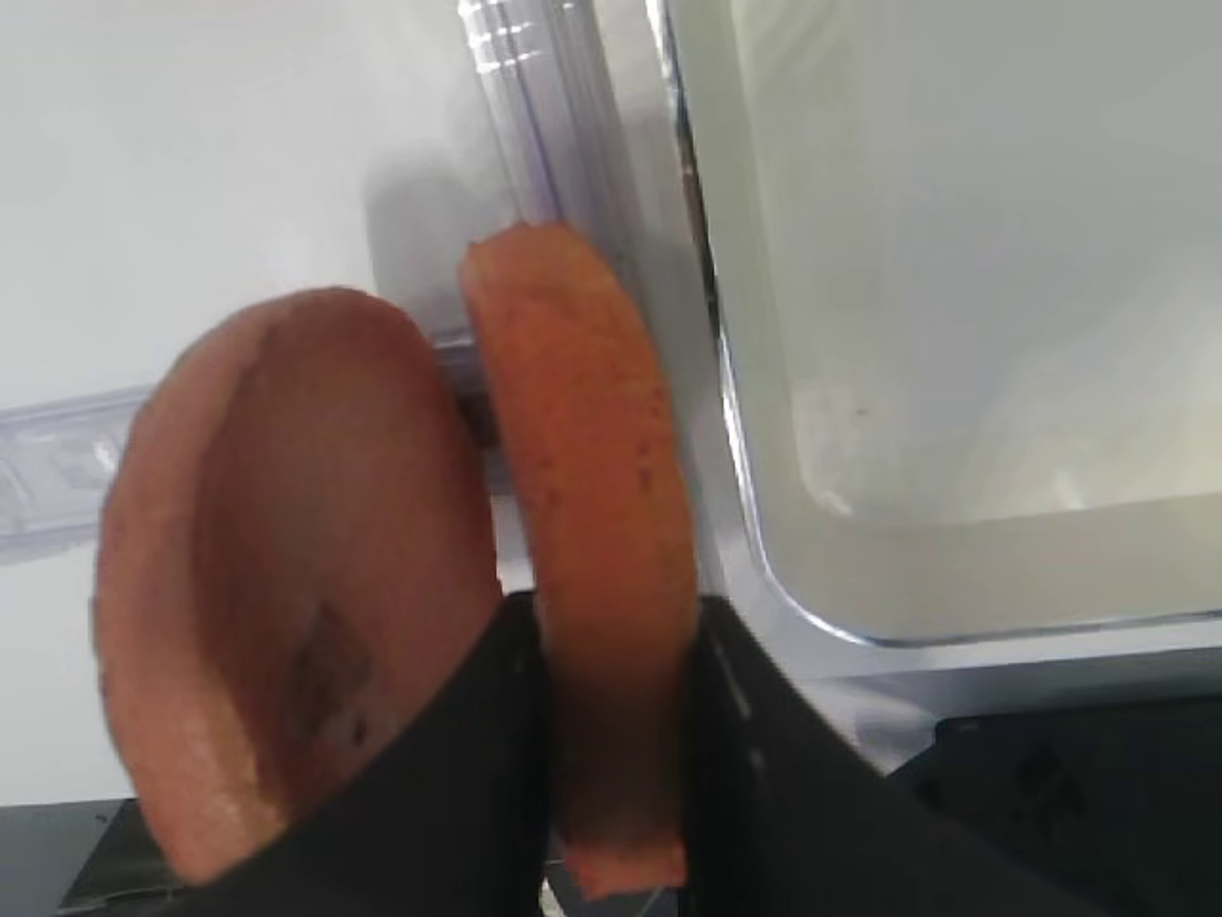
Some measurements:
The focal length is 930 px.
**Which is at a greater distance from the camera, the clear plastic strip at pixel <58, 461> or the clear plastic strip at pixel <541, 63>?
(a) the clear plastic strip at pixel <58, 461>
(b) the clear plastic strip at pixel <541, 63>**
a

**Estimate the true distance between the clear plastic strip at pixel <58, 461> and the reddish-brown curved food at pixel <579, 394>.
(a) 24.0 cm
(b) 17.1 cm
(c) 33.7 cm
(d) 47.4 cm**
b

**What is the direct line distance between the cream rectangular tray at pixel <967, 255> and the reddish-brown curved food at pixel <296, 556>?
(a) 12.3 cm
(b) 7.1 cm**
a

